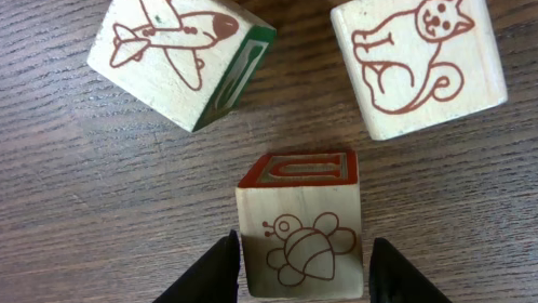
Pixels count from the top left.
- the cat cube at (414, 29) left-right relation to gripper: Right.
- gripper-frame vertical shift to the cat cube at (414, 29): 0.059 metres up.
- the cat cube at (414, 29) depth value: 0.071 metres.
